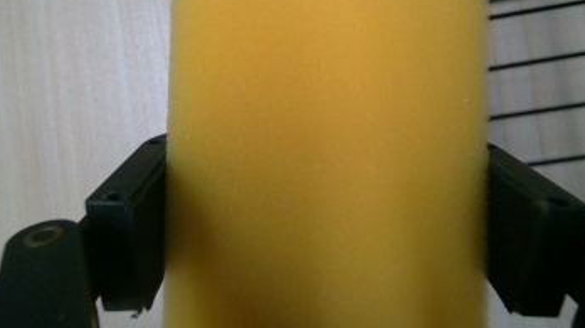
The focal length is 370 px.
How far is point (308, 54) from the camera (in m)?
0.071
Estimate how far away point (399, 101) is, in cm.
7.1
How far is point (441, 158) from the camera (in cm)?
7.2
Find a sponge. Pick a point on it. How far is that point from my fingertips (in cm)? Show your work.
Where the fingertips would meet: pixel (307, 154), depth ≈ 11.2 cm
Sponge: pixel (326, 126), depth ≈ 7.1 cm
Ahead = object depth - fingertip depth = 7.1 - 11.2 = -4.1 cm
Right of the fingertips ≈ 0.1 cm
Down from the fingertips ≈ -0.8 cm
Straight-line distance = √(ahead² + right² + down²) = √((-4.1)² + 0.1² + (-0.8)²) = 4.2 cm
